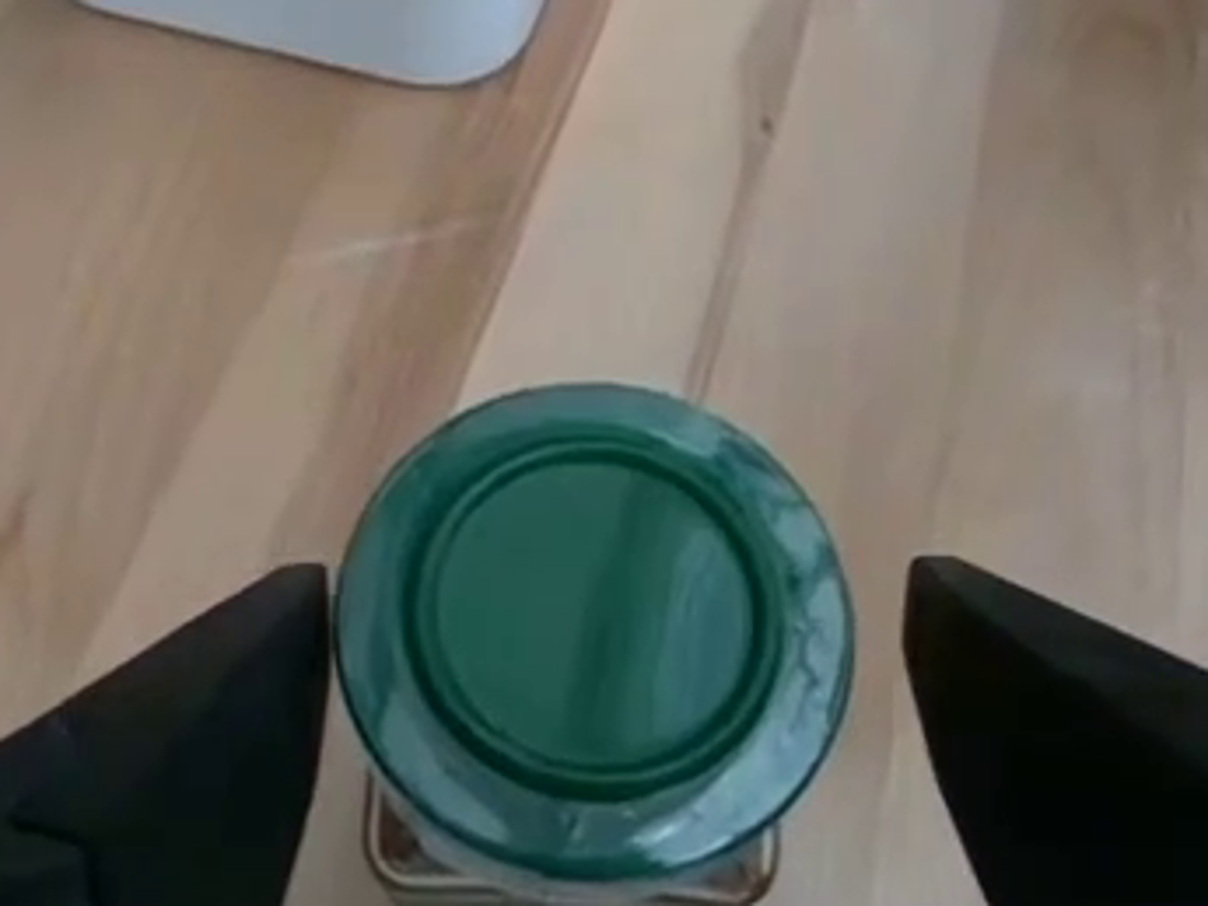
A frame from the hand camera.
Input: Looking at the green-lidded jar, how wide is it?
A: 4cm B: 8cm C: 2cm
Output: A
